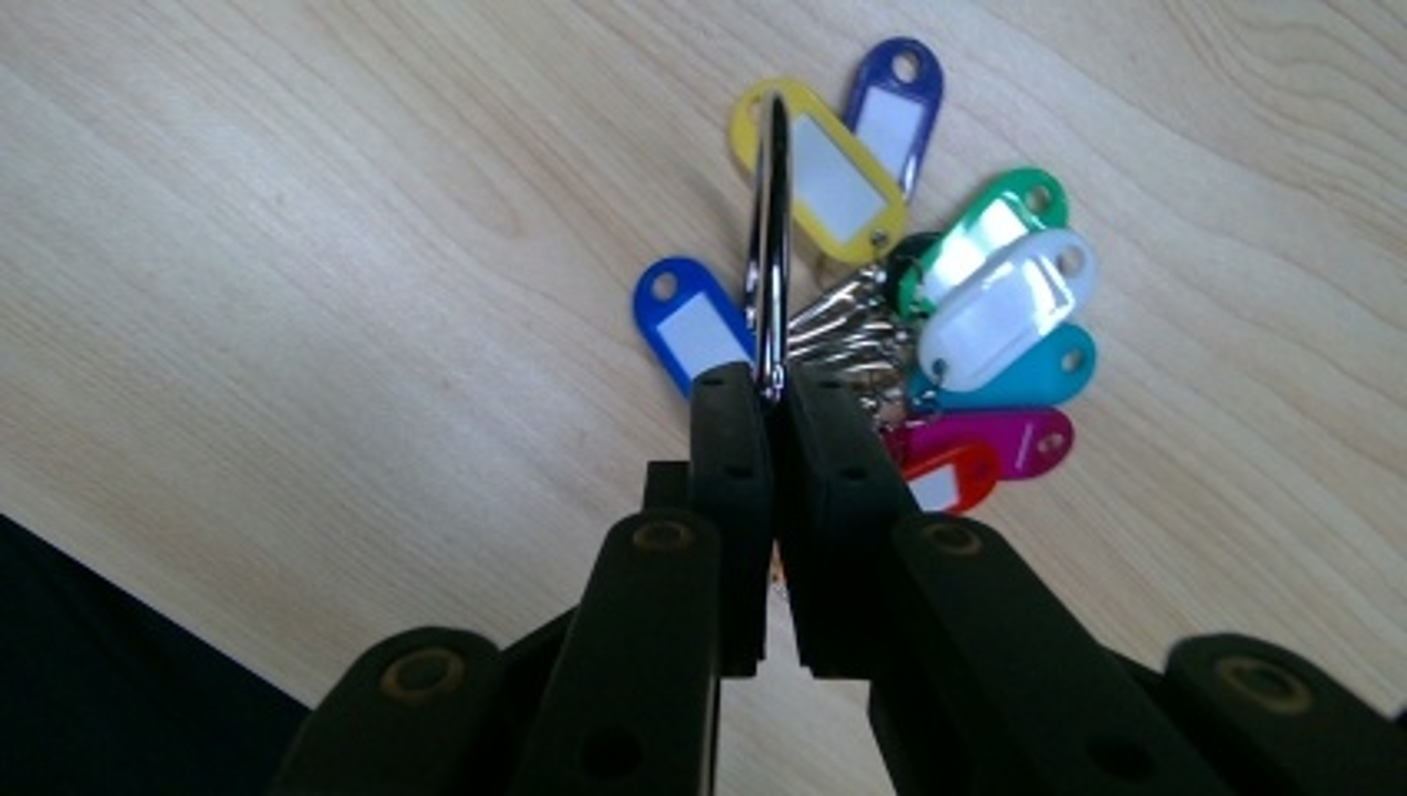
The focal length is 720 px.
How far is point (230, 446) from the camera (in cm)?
17.3
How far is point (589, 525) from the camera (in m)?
0.182
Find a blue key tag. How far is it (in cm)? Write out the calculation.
Pixel: (691, 323)
Edges: (651, 346), (725, 297)
Apparent size = √((725 - 651)² + (346 - 297)²) = 89 px
Physical size ≈ 2.0 cm
Distance = focal length × physical size / apparent size = 720 × 2.0 / 89 = 16.2 cm
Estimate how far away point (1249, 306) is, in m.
0.179
